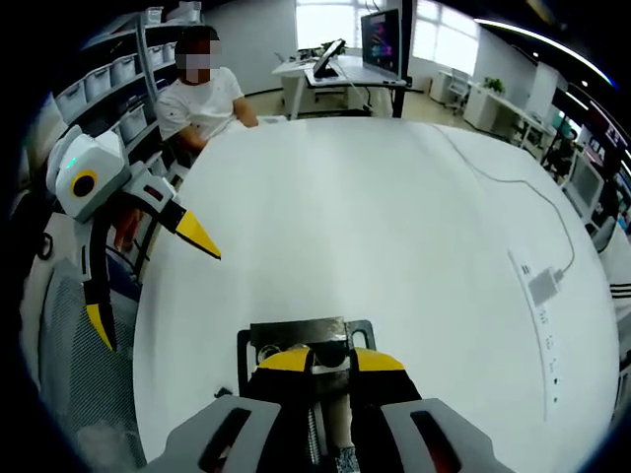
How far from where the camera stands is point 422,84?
10.085 ft

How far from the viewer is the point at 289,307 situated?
212 millimetres

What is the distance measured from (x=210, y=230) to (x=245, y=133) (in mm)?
324

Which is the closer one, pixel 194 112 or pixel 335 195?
pixel 335 195

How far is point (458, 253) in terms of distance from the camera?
9.56 inches

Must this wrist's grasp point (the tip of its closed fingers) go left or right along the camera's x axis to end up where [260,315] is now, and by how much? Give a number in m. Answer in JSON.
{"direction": "left", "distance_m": 0.073}

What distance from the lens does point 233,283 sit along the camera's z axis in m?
0.228

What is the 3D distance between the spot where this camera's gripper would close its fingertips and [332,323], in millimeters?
35

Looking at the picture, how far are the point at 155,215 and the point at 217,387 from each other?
17.9cm

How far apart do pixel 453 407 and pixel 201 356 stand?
0.907 ft

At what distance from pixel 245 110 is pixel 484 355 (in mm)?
1121

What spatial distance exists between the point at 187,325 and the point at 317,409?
0.173 meters

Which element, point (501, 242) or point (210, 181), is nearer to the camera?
point (501, 242)

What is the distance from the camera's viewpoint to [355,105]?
7.324 feet

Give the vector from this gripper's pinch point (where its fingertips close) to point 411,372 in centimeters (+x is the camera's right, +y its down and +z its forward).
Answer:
(8.1, 6.0, 4.5)

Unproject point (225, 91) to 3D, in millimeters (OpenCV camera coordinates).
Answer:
(-455, -723, 659)

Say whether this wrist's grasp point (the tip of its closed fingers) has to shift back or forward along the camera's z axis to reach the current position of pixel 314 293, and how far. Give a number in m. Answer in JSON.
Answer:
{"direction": "forward", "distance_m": 0.095}

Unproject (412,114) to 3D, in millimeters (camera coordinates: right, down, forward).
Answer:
(1260, -1975, 2384)

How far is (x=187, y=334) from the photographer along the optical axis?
0.191 meters

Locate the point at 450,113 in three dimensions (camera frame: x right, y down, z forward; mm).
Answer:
(2241, -2471, 2680)

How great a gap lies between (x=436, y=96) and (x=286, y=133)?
14.140 ft

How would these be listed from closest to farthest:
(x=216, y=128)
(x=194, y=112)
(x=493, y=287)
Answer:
1. (x=493, y=287)
2. (x=194, y=112)
3. (x=216, y=128)

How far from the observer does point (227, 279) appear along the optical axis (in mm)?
230

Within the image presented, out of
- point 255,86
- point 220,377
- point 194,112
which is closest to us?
point 220,377

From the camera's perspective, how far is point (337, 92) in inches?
113.04

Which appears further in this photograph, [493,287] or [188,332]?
[493,287]

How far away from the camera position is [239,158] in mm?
377
